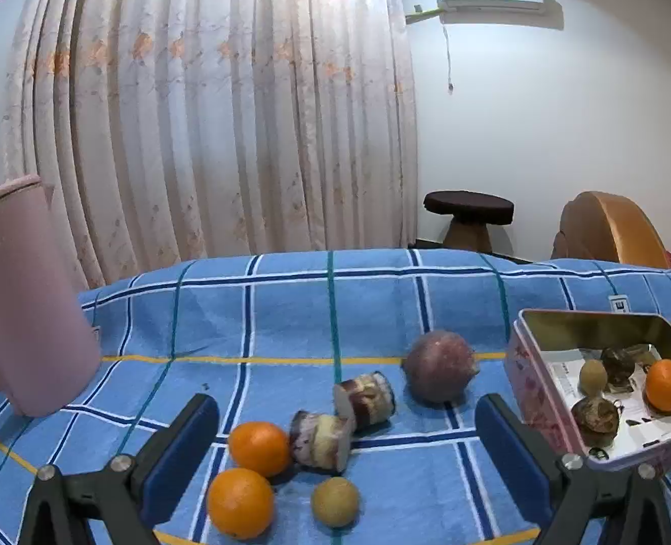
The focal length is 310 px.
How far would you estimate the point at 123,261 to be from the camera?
0.768 metres

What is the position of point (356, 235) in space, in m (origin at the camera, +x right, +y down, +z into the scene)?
(0.122, -0.221, 1.840)

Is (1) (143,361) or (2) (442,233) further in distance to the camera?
(2) (442,233)

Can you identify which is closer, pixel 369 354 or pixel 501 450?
pixel 501 450

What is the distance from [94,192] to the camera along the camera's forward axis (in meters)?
0.662

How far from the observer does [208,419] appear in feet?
0.303

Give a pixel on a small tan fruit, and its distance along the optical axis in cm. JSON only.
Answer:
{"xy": [334, 501], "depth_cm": 12.0}

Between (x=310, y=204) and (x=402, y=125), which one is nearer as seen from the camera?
(x=310, y=204)

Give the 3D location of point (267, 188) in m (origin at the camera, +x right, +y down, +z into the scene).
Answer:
(-0.287, -0.358, 1.256)

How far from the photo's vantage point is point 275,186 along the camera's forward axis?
49.34 inches

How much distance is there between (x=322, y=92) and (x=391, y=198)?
3.085 ft

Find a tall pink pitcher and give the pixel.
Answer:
[10, 296]

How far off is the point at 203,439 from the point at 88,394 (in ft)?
0.771

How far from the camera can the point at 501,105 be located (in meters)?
1.841

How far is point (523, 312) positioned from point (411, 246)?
7.672ft

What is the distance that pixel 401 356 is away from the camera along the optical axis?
0.803 feet

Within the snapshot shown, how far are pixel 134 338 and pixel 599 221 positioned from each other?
1.530m

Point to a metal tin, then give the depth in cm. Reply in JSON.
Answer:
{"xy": [542, 369], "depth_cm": 15.9}

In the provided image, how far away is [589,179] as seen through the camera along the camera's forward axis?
5.442ft

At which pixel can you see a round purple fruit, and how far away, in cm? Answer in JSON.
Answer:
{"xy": [440, 366], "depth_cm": 18.3}

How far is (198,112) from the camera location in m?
0.926
